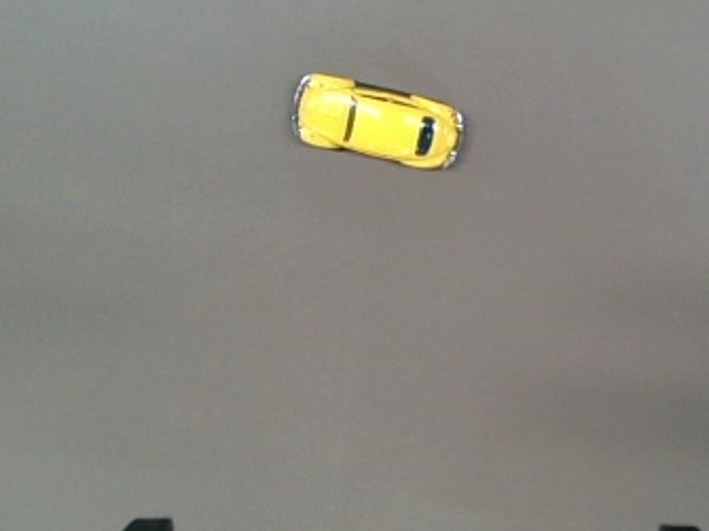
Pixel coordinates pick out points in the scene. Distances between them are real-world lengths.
Prompt: From the spot at pixel <85, 168>, how far is the spot at pixel <580, 210>? Roughly is fine. Answer in a sentence.
Response: The vector from the spot at pixel <85, 168> to the spot at pixel <580, 210> has a length of 345 millimeters.

Prompt: Work out how far the spot at pixel <614, 307> is from the camera's viewpoint. Roughly is fine. Answer in a sentence.
Response: Relative to the camera, the spot at pixel <614, 307> sits at a depth of 568 millimeters.

Prompt: Depth estimate for the spot at pixel <297, 81>, please. Roughly is fine. Answer in a sentence.
Response: The photo places the spot at pixel <297, 81> at a depth of 565 millimeters.

Prompt: distance between the spot at pixel <297, 81> and the spot at pixel <212, 403>? Roughly is fine. Answer in a sentence.
Response: Going straight from the spot at pixel <297, 81> to the spot at pixel <212, 403> covers 243 millimeters.

Prompt: distance from camera to the spot at pixel <580, 210>? Roughly is fine. Answer in a sentence.
Response: The spot at pixel <580, 210> lies at roughly 557 millimeters from the camera.

Prompt: depth of the spot at pixel <15, 335>
Roughly is fine. Answer in a sentence.
Response: The spot at pixel <15, 335> is at a depth of 633 millimeters.

Prompt: What's the length of the vector from the spot at pixel <614, 307> to the spot at pixel <15, 335>? Roughly is fine. Answer in a sentence.
Response: The real-world distance between the spot at pixel <614, 307> and the spot at pixel <15, 335> is approximately 433 millimeters.

Prompt: How far from the camera would you say the spot at pixel <212, 403> is? Roughly is fine. Answer in a sentence.
Response: The camera is separated from the spot at pixel <212, 403> by 626 millimeters.

